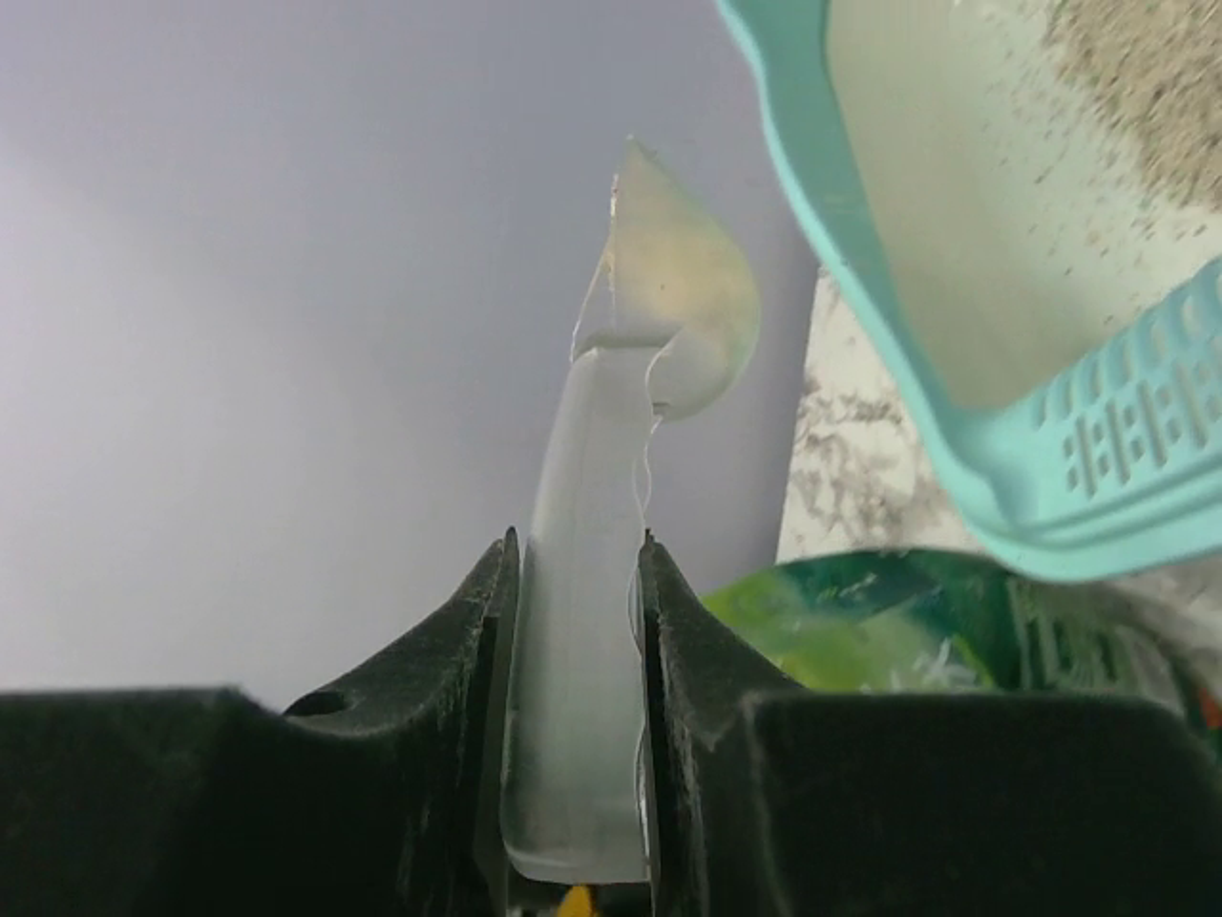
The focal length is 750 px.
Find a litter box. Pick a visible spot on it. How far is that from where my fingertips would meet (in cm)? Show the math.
Where the fingertips would meet: pixel (585, 562), depth ≈ 14.9 cm
Litter box: pixel (1037, 297), depth ≈ 42.7 cm
Forward = object depth − fingertip depth = 42.7 − 14.9 = 27.8 cm
Right of the fingertips ≈ 24.8 cm
Down from the fingertips ≈ -11.5 cm
Distance = √(forward² + right² + down²) = √(27.8² + 24.8² + (-11.5)²) = 39.0 cm
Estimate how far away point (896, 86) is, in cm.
51.1
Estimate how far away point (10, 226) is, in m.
0.625
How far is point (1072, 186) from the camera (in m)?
0.414
